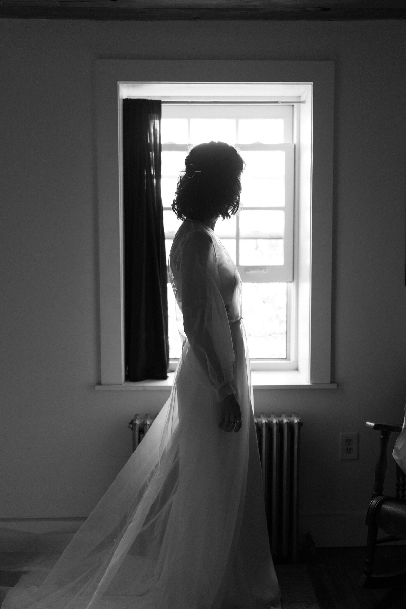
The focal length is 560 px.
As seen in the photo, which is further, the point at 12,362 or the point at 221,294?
the point at 12,362

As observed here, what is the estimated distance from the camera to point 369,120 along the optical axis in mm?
2623

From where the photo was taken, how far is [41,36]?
2566mm

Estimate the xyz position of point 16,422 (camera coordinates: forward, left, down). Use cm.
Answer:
(273, 90, 57)

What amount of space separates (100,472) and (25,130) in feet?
5.48

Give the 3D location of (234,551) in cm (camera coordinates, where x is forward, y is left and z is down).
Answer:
(209, -12, 92)

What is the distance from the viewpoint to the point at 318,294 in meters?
2.68

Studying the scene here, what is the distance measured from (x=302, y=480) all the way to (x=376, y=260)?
1138mm

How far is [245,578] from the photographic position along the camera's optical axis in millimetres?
2149

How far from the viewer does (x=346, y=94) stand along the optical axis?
261cm

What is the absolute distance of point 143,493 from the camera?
216cm

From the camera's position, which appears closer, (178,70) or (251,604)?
(251,604)

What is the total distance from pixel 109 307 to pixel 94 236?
35 centimetres

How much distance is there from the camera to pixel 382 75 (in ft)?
8.54

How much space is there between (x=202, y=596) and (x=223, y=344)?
88 cm

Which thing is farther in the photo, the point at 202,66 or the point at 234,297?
the point at 202,66

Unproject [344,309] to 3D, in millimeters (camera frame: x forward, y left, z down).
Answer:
(2713, -690, 26)

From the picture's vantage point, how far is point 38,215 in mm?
2648

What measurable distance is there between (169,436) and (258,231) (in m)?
1.23

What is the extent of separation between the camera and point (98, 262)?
2.67 metres

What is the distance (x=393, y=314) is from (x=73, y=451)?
1703 mm
